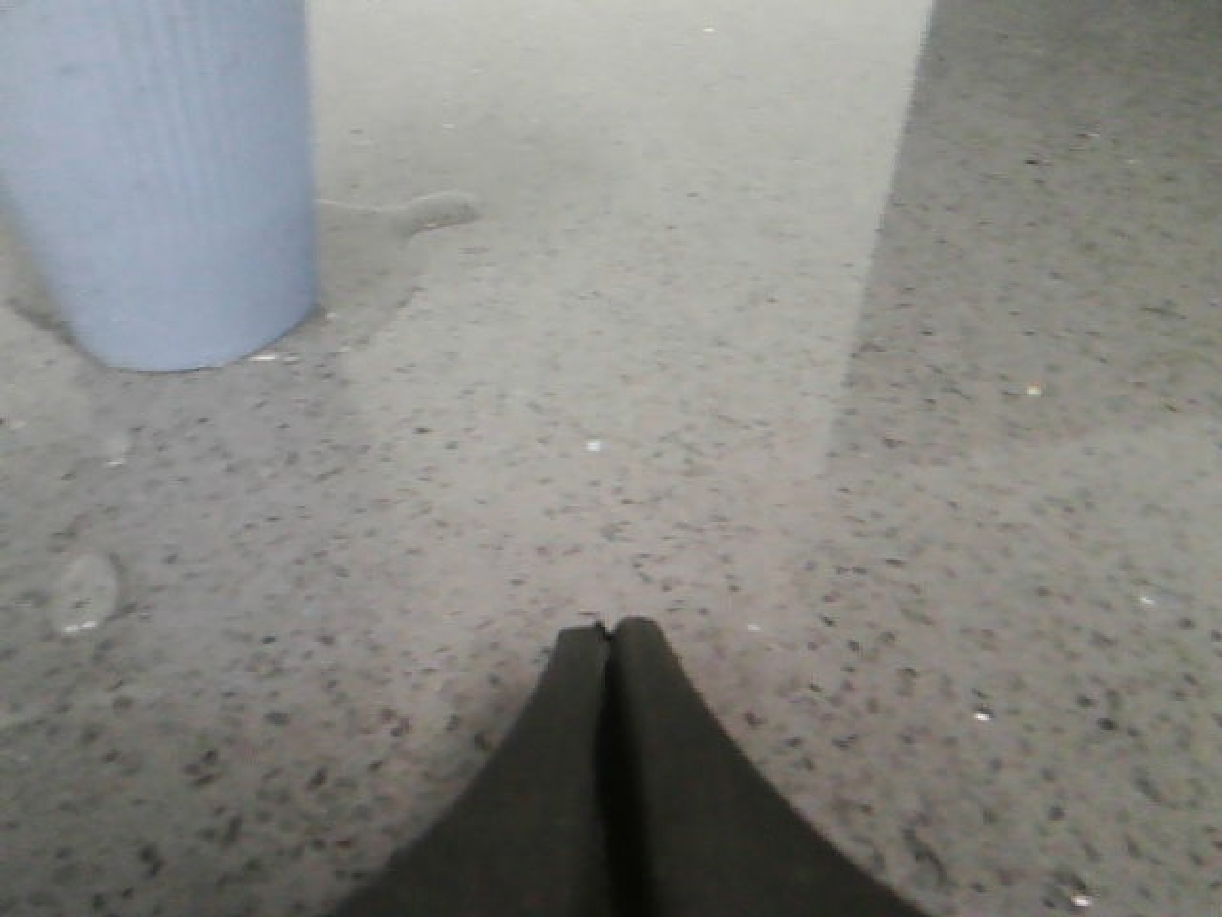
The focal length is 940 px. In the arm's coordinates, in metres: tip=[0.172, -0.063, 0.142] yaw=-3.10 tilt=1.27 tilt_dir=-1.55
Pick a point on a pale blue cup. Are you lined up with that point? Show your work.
Pale blue cup: at (163, 172)
Spot straight below the gripper: (613, 846)
Offset right in the image ~ -0.088 m
Offset up in the image ~ 0.101 m
Image right, in the arm's axes = (cos(yaw), sin(yaw)) = (cos(-3.10), sin(-3.10)) = (-0.999, -0.042)
Image up, in the arm's axes = (-sin(yaw), cos(yaw)) = (0.042, -0.999)
Move = offset right * image right + offset up * image up = -0.088 * (-0.999, -0.042) + 0.101 * (0.042, -0.999) = (0.092, -0.097) m
Goal = tip + move = (0.172, -0.063) + (0.092, -0.097) = (0.264, -0.160) m
Distance to move = sqrt(0.092**2 + (-0.097)**2) = 0.134 m
Lined up (within 0.02 m)? 0.134 >= 0.02, so no
